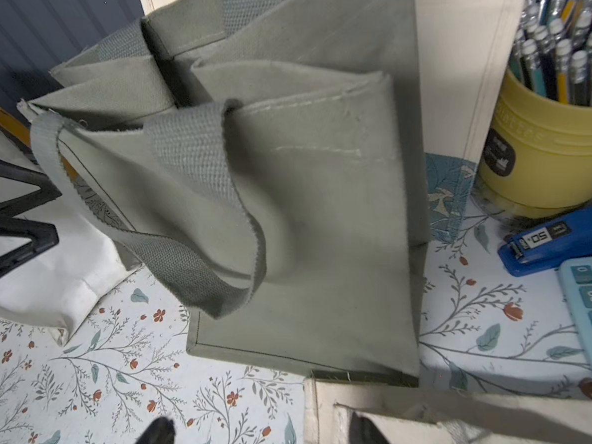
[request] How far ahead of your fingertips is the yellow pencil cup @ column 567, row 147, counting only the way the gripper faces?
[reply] 0.210 m.
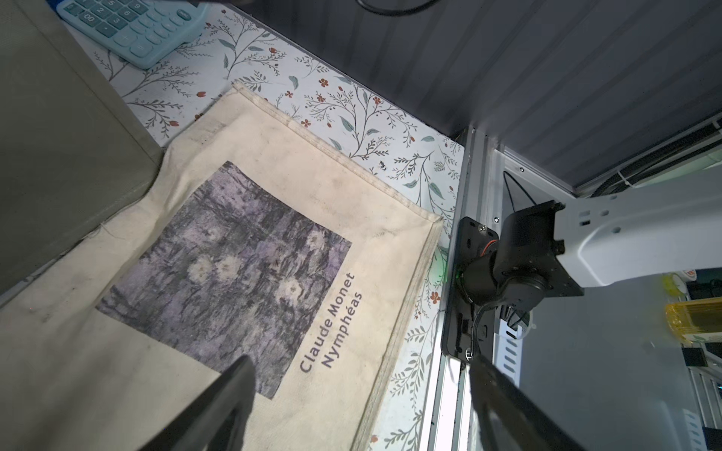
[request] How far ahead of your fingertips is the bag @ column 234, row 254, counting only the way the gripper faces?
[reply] 0.176 m.
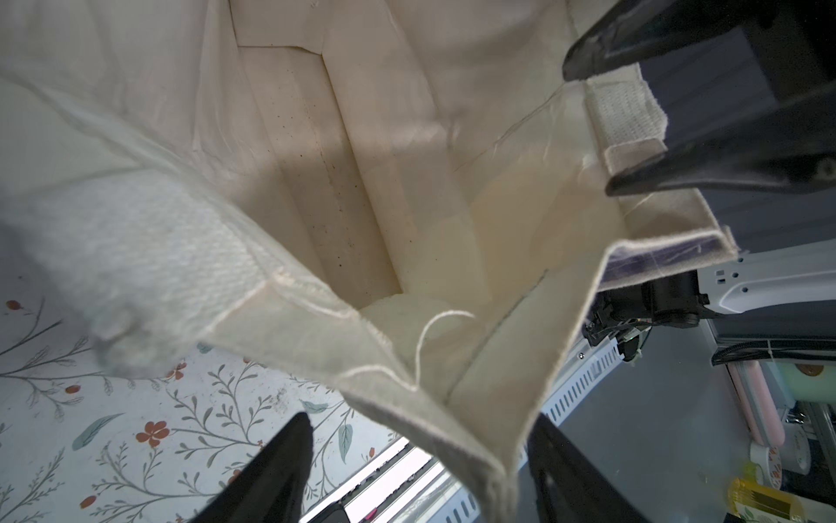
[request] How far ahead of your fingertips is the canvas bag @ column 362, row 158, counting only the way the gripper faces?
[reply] 0.280 m.
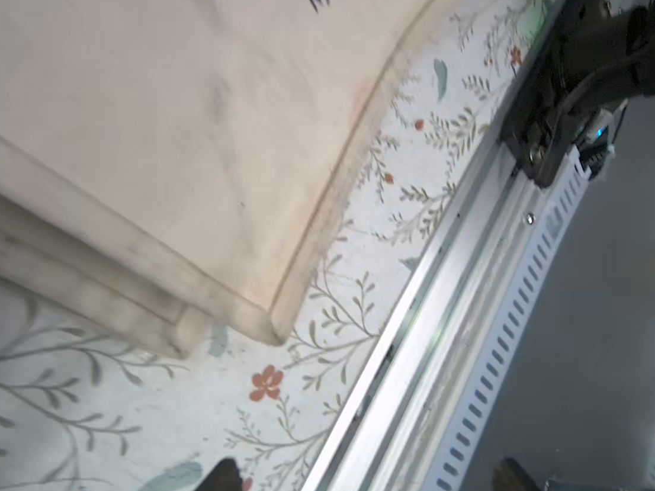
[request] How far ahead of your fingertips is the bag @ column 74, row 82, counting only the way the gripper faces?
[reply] 0.069 m.
